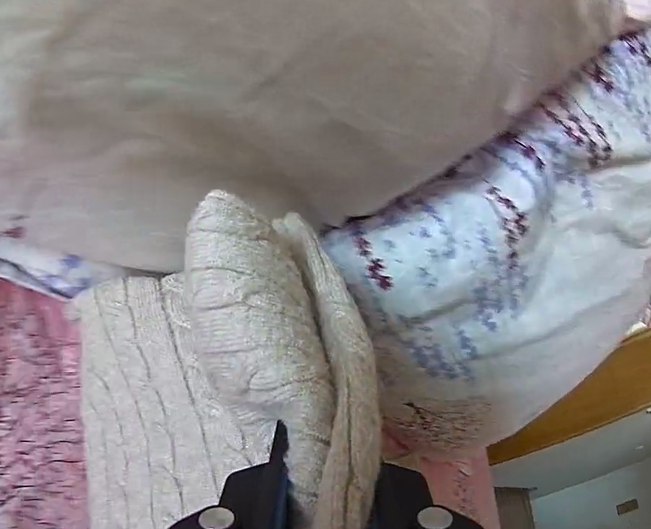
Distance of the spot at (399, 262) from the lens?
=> Approximately 24.8 cm.
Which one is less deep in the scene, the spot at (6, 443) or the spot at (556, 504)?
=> That's the spot at (6, 443).
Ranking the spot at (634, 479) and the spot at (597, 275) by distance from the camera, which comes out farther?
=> It would be the spot at (634, 479).
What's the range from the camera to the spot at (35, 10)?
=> It's 7.9 cm away.
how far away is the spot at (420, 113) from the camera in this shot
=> About 17.1 cm from the camera.
